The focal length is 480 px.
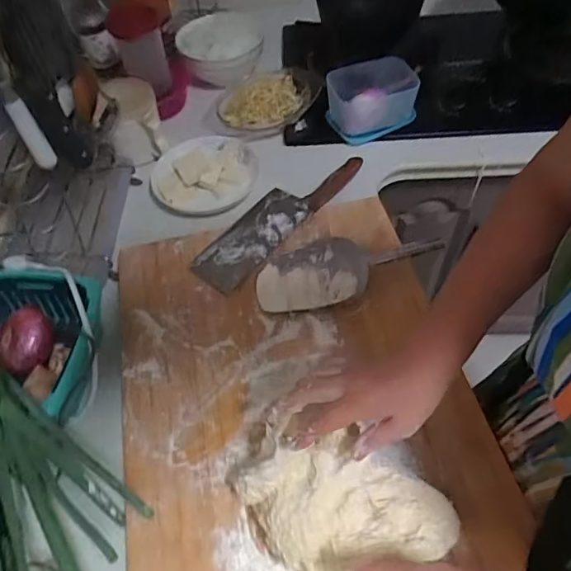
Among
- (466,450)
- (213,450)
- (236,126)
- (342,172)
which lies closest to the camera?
(466,450)

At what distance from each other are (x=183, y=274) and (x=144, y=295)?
6.3 cm

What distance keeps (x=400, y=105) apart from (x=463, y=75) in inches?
6.50

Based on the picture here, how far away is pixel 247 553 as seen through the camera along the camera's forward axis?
18.99 inches

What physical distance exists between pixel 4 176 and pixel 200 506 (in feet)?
1.469

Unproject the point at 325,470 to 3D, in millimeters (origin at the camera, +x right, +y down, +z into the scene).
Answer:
(37, 173, 449)

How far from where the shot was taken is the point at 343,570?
419 millimetres

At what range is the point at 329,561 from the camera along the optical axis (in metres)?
0.425

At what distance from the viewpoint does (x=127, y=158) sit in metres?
0.836

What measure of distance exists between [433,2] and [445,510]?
112.7 cm

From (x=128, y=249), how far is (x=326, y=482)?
0.436 meters

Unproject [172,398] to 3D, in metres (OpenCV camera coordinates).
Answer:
(-0.137, 0.138, 0.583)

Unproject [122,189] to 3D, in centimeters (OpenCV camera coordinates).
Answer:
(-28.1, -16.6, 82.7)

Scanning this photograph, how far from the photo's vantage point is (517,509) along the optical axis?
1.578 ft

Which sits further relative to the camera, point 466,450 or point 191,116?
point 191,116

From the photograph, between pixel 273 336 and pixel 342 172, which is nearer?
pixel 273 336

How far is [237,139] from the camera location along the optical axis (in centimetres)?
86.4

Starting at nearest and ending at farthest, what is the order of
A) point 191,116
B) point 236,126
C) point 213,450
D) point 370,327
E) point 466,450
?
1. point 466,450
2. point 213,450
3. point 370,327
4. point 236,126
5. point 191,116

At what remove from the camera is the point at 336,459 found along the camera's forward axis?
1.474 feet

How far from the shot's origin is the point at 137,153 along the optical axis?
84.6cm

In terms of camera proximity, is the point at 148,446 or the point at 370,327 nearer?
the point at 148,446

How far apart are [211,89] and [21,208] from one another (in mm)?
533

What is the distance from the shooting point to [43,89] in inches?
21.78
